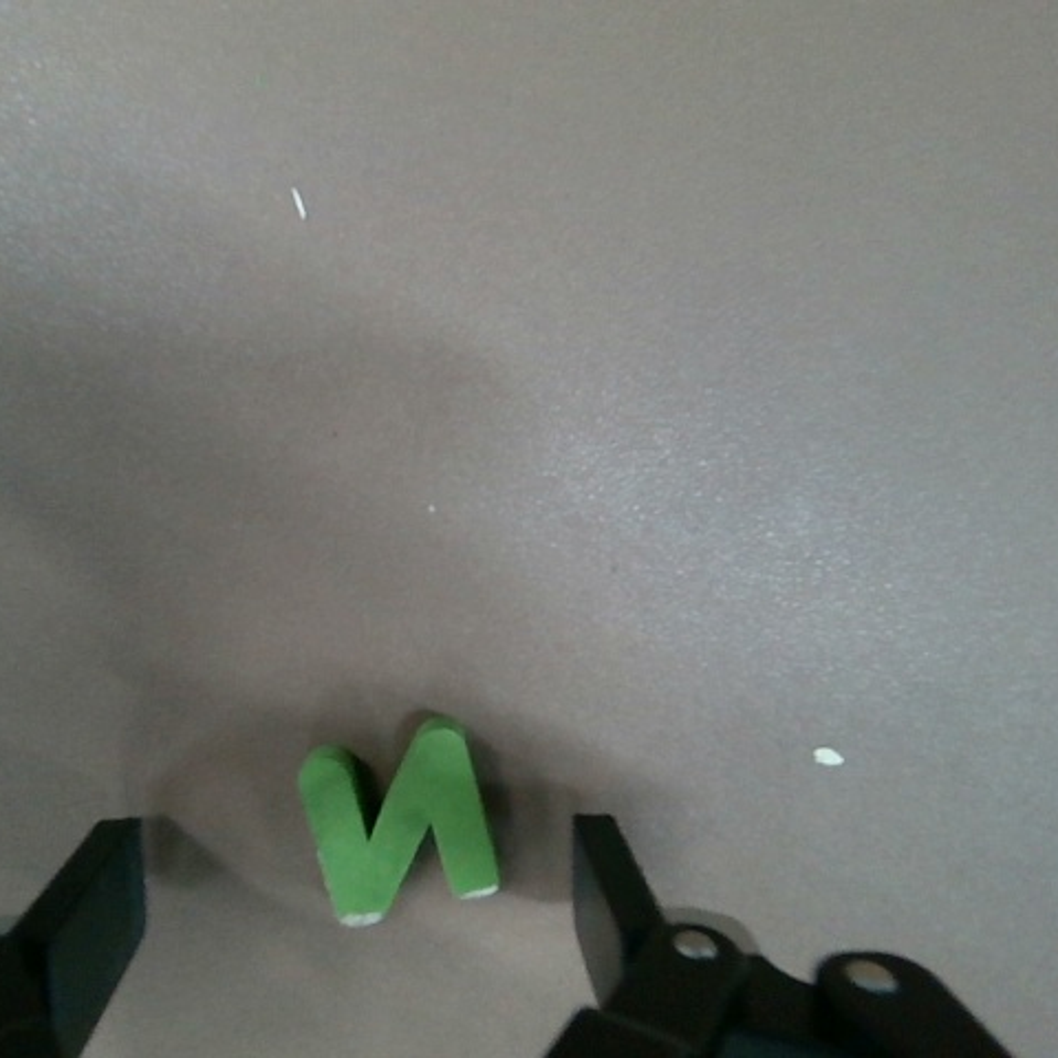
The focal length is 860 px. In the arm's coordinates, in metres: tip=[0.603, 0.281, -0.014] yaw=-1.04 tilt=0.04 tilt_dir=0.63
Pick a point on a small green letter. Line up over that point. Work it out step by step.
Small green letter: at (435, 794)
Where the gripper would land: (356, 842)
Error right in the picture ≈ 0.015 m
Error up in the picture ≈ 0.017 m
Picture right, in the arm's axes = (cos(yaw), sin(yaw)) = (cos(-1.04), sin(-1.04)) = (0.506, -0.862)
Picture up, in the arm's axes = (-sin(yaw), cos(yaw)) = (0.862, 0.506)
Move = error right × picture right + error up × picture up = 0.015 × (0.506, -0.862) + 0.017 × (0.862, 0.506) = (0.022, -0.004) m
Goal = tip + move = (0.603, 0.281) + (0.022, -0.004) = (0.625, 0.277) m
Length of the move = √(0.022² + (-0.004)²) = 0.022 m
Lined up to begin with (within 0.02 m)? 0.022 ≥ 0.02, so no
